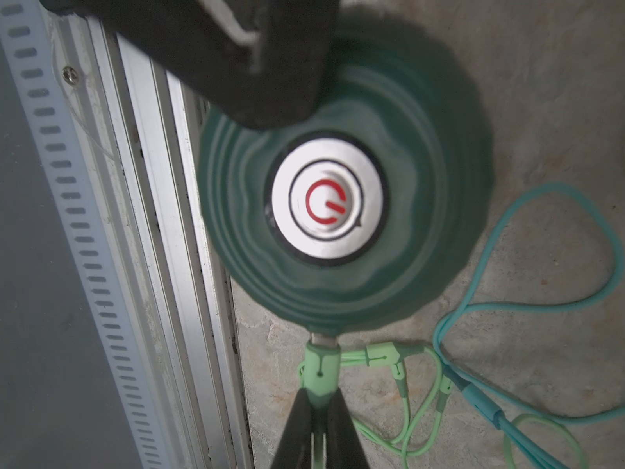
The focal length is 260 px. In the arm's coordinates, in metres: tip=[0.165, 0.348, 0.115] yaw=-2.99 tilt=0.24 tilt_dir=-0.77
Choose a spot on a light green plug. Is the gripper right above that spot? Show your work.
Light green plug: at (321, 364)
Going straight down, the gripper lands at: (339, 284)
Gap right in the picture ≈ 0.002 m
Gap up in the picture ≈ 0.020 m, ignoring height (the point only appears below the landing spot because of the viewpoint)
Picture right, in the arm's axes = (cos(yaw), sin(yaw)) = (cos(-2.99), sin(-2.99)) = (-0.989, -0.151)
Picture up, in the arm's axes = (-sin(yaw), cos(yaw)) = (0.151, -0.989)
Move = gap right * picture right + gap up * picture up = 0.002 * (-0.989, -0.151) + 0.020 * (0.151, -0.989) = (0.001, -0.020) m
Goal = tip + move = (0.165, 0.348) + (0.001, -0.020) = (0.166, 0.328) m
Length of the move = sqrt(0.001^2 + (-0.020)^2) = 0.02002 m
Lined up (within 0.02 m)? 0.02002 >= 0.02, so no
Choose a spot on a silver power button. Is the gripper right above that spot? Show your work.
Silver power button: at (325, 203)
Going straight down, the gripper lands at: (339, 284)
Gap right in the picture ≈ 0.003 m
Gap up in the picture ≈ 0.067 m
Picture right, in the arm's axes = (cos(yaw), sin(yaw)) = (cos(-2.99), sin(-2.99)) = (-0.989, -0.151)
Picture up, in the arm's axes = (-sin(yaw), cos(yaw)) = (0.151, -0.989)
Move = gap right * picture right + gap up * picture up = 0.003 * (-0.989, -0.151) + 0.067 * (0.151, -0.989) = (0.007, -0.067) m
Goal = tip + move = (0.165, 0.348) + (0.007, -0.067) = (0.172, 0.281) m
Length of the move = sqrt(0.007^2 + (-0.067)^2) = 0.067 m
Lined up (within 0.02 m)? 0.067 >= 0.02, so no
